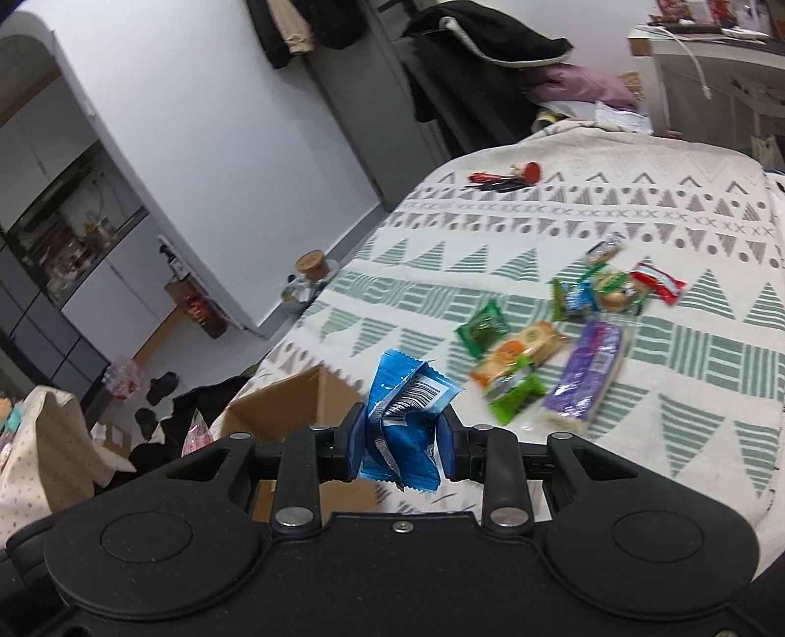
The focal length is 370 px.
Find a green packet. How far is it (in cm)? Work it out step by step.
Location: (484, 328)
Opposite edges: (465, 347), (502, 314)
Size in the image = √((502 - 465)² + (347 - 314)²) = 50 px
True size ≈ 5.7 cm
Depth = focal length × true size / size in the image = 370 × 5.7 / 50 = 42.2 cm
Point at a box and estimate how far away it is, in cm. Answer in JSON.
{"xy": [295, 402], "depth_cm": 39.5}
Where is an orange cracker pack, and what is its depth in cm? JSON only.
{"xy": [519, 350], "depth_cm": 35.2}
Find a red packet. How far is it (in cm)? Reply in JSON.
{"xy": [658, 282], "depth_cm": 32.3}
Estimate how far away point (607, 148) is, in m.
0.554
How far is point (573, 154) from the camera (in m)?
0.593
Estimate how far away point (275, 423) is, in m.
0.417
